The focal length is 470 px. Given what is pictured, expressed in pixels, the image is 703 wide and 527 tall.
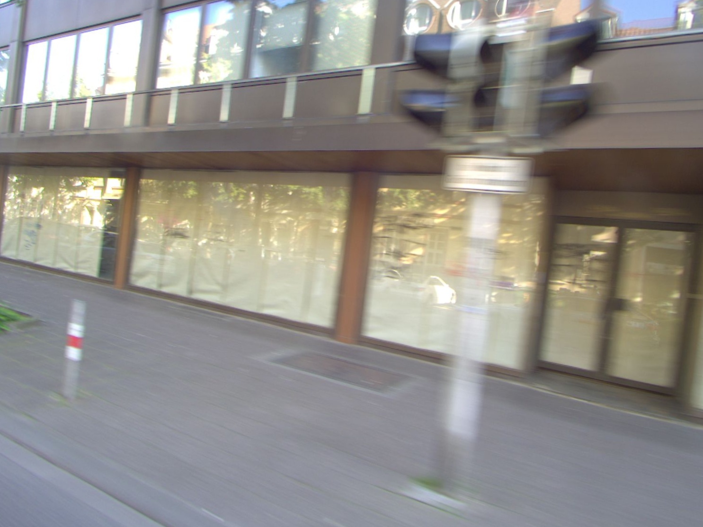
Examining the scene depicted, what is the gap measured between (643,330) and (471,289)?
7.90ft

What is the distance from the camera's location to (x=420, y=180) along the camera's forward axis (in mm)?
7310

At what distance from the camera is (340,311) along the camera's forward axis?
306 inches

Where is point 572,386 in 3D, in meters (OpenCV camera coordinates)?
(3.09, 1.66, 6.65)

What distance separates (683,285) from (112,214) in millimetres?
16470

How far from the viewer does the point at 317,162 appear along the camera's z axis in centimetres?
778

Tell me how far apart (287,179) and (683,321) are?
21.0 ft

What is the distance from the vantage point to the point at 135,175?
415 inches

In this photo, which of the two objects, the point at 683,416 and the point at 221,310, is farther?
the point at 221,310

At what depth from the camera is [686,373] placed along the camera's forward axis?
6231 millimetres

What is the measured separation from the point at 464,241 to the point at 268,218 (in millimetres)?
3699

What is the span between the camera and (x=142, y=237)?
10.5m

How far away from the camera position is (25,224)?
1278 cm

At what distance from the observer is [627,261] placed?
681 cm

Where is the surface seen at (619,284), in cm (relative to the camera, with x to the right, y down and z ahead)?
(383, 28, 681)

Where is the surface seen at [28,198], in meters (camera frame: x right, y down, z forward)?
(-8.99, -1.74, 12.70)

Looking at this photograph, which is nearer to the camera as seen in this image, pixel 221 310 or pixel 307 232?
pixel 307 232

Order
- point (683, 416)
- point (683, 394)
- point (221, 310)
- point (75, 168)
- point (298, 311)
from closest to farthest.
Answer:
point (683, 416), point (683, 394), point (298, 311), point (221, 310), point (75, 168)

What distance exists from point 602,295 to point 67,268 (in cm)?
1195

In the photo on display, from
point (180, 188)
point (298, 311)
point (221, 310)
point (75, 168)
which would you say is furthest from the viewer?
point (75, 168)

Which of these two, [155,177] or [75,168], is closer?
[155,177]

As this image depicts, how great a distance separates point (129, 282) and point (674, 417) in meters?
10.2

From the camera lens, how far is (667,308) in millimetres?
6572
